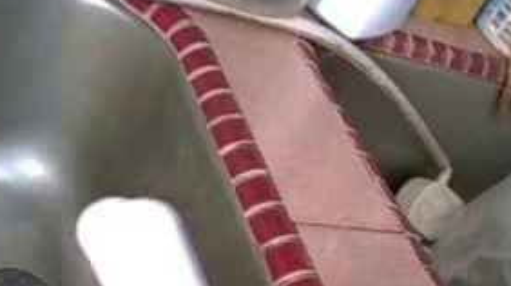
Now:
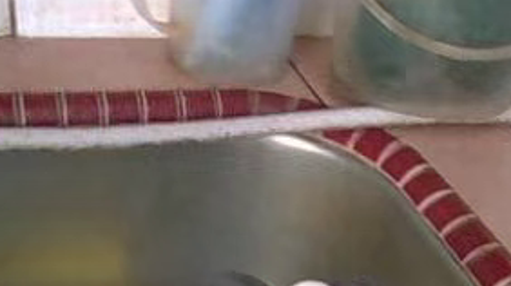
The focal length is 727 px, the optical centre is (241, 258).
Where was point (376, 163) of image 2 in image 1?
[165, 34]
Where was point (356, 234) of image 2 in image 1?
[137, 95]
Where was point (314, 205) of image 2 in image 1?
[106, 63]
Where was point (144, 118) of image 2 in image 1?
out of view
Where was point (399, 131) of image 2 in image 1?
[195, 13]
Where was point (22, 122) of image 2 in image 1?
out of view
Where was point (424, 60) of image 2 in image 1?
out of view
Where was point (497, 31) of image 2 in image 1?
out of view
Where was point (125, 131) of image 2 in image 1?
out of view
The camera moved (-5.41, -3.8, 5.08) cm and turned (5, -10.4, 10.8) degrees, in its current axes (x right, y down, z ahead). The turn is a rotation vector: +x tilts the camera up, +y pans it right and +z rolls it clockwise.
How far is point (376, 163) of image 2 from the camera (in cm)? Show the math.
Match in image 1: (165, 34)
Lens distortion: small
Corrected for the turn = (165, 34) rotated by (-5, 10.4, -10.8) degrees = (263, 108)
Parallax in x = 263 - 376 = -113 px
Pixels from centre = 263 - 241 = 22 px
Depth = (focal length * move right - pixels from centre * move ahead) / parallax = (727 * (-5.41) - 22 * 5.08) / (-113) = (-3933.07 - 111.76) / (-113) = -4044.83 / (-113) = 35.8 cm
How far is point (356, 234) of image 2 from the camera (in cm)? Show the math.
Match in image 1: (137, 95)
Lens distortion: small
Corrected for the turn = (137, 95) rotated by (-5, 10.4, -10.8) degrees = (248, 171)
Parallax in x = 248 - 356 = -108 px
Pixels from centre = 248 - 241 = 7 px
Depth = (focal length * move right - pixels from centre * move ahead) / parallax = (727 * (-5.41) - 7 * 5.08) / (-108) = (-3933.07 - 35.56) / (-108) = -3968.63 / (-108) = 36.7 cm
